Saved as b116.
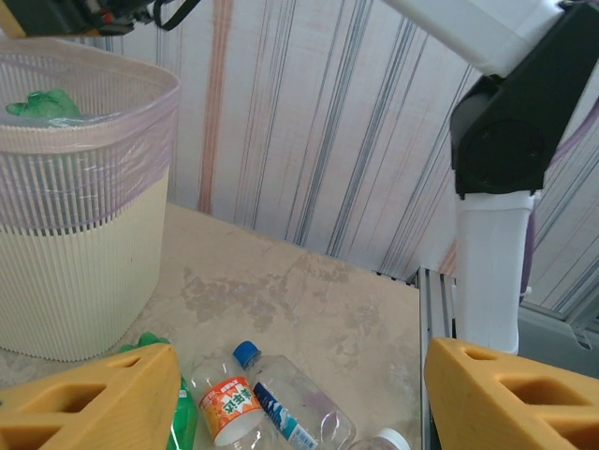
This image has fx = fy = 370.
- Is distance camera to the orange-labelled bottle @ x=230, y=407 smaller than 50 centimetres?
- Yes
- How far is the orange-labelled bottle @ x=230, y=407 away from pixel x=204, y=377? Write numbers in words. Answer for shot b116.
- Six centimetres
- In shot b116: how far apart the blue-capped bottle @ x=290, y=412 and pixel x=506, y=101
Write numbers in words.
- Thirty-five centimetres
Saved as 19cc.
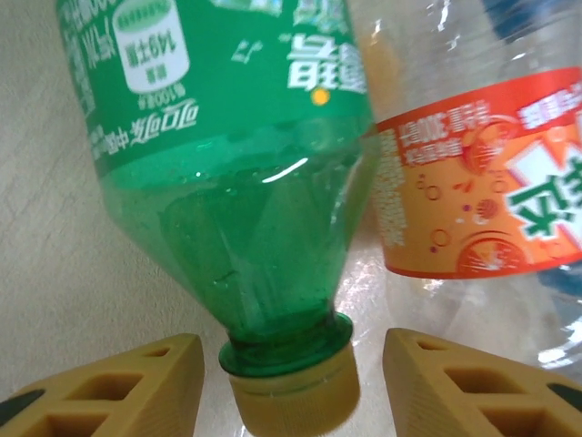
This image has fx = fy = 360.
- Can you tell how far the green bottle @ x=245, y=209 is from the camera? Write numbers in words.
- Six centimetres
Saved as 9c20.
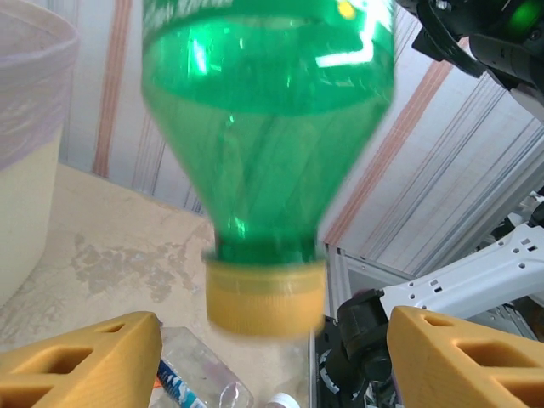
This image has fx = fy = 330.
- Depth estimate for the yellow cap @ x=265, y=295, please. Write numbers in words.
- Eight centimetres
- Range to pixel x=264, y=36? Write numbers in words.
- Seven centimetres
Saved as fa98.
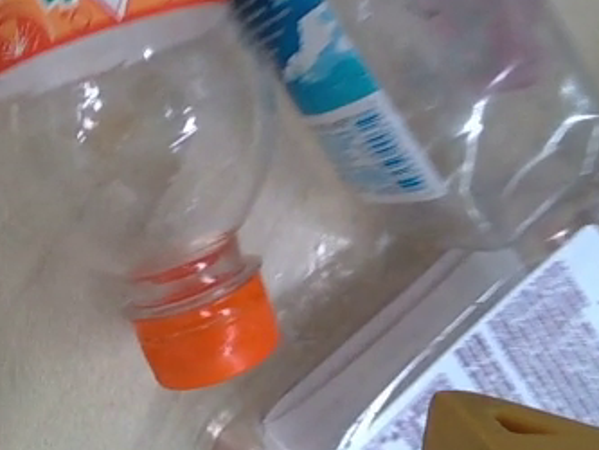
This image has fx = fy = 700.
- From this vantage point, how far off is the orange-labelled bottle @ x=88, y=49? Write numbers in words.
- Twelve centimetres
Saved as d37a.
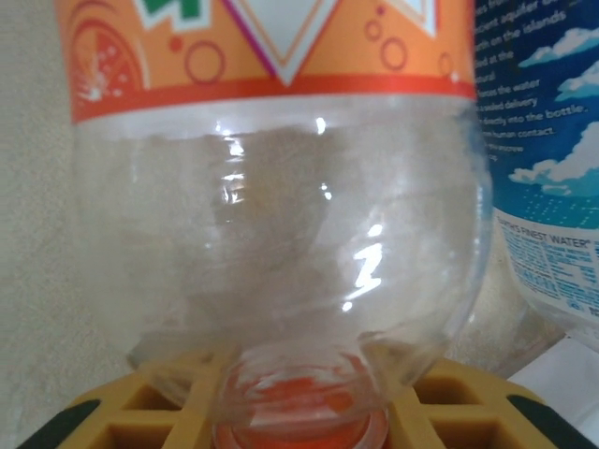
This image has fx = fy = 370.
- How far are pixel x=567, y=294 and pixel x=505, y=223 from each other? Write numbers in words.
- Two centimetres
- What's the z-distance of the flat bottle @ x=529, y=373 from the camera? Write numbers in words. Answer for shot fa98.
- Eighteen centimetres
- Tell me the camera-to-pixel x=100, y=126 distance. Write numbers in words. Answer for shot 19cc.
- Six centimetres
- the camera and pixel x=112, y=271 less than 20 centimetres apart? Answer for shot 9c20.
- No
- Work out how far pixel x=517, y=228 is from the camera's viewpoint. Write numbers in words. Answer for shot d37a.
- Nine centimetres
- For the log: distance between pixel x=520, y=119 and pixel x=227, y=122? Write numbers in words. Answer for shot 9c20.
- Sixty-nine centimetres
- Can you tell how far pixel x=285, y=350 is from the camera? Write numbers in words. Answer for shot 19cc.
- Seven centimetres
